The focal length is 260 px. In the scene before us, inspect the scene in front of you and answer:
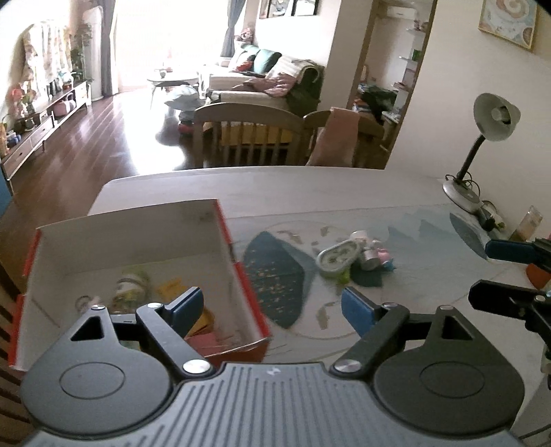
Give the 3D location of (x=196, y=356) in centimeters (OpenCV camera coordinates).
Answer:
(-2.2, 3.6, 6.6)

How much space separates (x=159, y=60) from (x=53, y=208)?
353.3 cm

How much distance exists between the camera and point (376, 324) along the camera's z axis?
88mm

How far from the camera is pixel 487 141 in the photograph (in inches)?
30.97

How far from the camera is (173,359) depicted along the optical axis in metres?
0.063

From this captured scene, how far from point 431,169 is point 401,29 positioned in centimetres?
409.4

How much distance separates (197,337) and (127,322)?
0.205m

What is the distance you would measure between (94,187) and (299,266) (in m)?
1.971

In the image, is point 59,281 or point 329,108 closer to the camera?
point 59,281

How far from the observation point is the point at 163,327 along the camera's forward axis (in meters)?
0.083

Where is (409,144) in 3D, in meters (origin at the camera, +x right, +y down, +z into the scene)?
(0.734, -0.473, 1.226)

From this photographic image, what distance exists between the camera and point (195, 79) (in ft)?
8.668

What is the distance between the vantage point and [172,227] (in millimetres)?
356

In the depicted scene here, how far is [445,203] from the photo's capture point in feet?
2.330

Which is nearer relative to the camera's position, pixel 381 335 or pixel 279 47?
pixel 381 335

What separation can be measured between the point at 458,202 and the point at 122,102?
4.385m

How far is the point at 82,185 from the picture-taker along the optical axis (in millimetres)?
1669

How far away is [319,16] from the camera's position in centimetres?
174.5

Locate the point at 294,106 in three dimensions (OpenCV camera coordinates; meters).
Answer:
(0.146, -0.941, 1.801)

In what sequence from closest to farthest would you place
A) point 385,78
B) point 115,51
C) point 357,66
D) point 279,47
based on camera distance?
point 357,66 → point 279,47 → point 115,51 → point 385,78

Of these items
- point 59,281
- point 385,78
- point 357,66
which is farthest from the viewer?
point 385,78

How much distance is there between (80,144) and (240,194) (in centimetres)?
273.1
